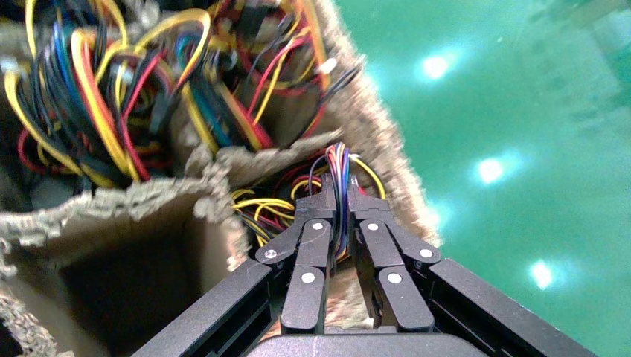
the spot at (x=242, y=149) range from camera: 20 cm
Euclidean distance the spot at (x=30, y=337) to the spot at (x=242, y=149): 13 cm
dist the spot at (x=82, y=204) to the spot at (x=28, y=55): 7 cm
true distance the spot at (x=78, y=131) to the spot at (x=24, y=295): 7 cm
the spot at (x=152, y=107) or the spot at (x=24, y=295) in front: The spot at (x=24, y=295)
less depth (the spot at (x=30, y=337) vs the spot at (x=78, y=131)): The spot at (x=30, y=337)
